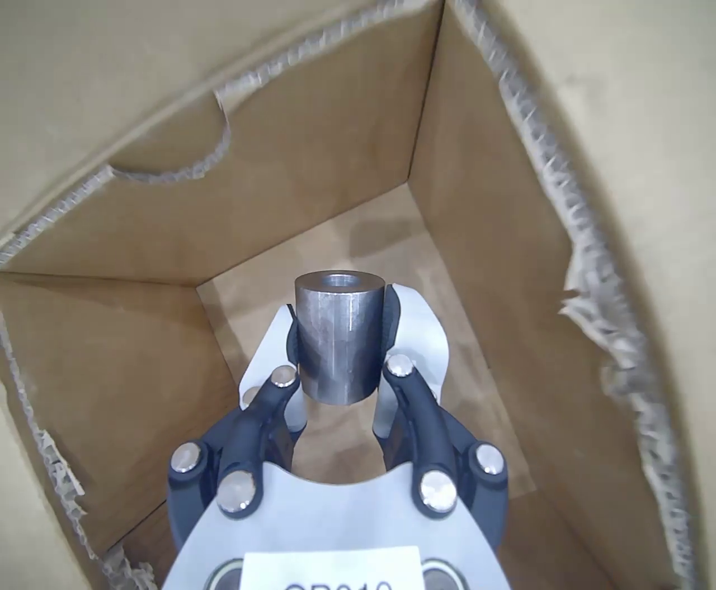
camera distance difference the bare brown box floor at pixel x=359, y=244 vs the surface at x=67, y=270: 3.9 in
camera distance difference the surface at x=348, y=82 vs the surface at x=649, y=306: 1.2 in
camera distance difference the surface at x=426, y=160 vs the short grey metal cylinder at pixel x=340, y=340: 2.4 in
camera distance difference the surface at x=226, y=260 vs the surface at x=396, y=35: 5.3 in
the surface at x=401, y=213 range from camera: 9.2 in
